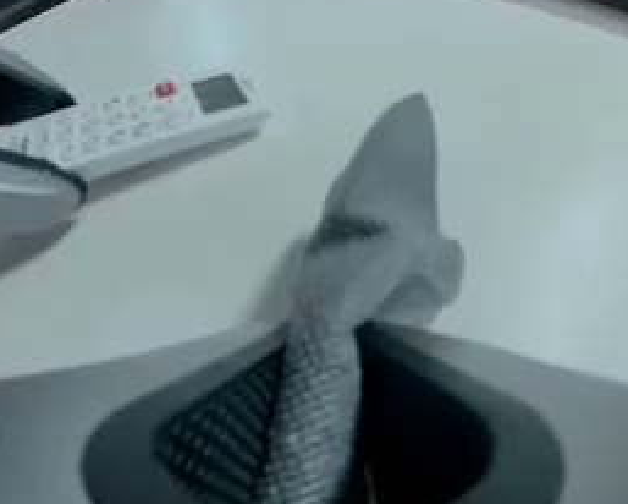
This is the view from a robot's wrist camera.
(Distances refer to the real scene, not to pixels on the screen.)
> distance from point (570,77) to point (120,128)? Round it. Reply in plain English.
From point (570,77) to point (120,128) it is 0.27 m.
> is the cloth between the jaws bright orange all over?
no, it's grey
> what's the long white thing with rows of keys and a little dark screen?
it looks like a remote control.
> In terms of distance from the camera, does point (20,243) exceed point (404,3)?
no
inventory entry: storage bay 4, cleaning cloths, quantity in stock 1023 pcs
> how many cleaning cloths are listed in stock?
1023 pcs
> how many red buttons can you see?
just one
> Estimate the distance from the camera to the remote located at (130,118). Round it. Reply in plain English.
The distance from the camera to the remote located at (130,118) is 0.16 m.
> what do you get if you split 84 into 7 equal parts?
each part would be 12.
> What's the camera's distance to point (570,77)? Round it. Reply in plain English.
The z-distance from the camera to point (570,77) is 0.19 m.
